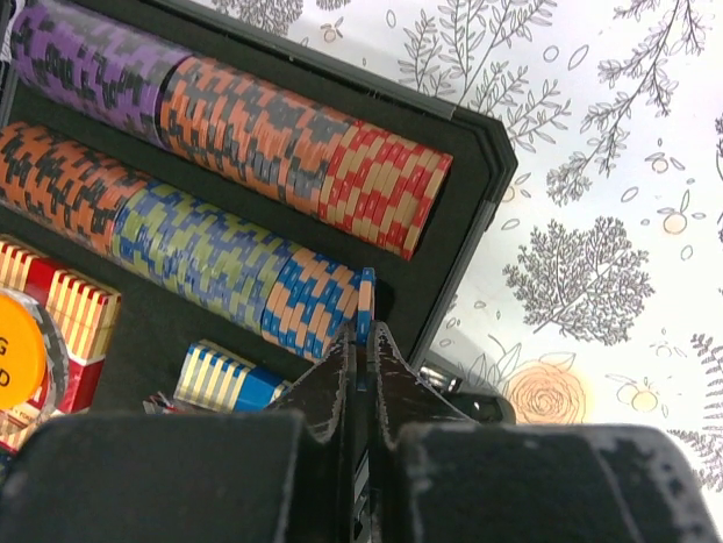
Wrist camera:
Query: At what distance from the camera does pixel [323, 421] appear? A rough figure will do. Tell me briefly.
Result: It's 7 cm away.
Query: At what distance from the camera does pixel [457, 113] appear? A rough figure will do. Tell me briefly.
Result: It's 16 cm away.
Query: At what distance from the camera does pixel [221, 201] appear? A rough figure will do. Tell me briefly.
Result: It's 18 cm away.
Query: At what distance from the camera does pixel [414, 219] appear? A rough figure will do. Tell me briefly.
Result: It's 15 cm away.
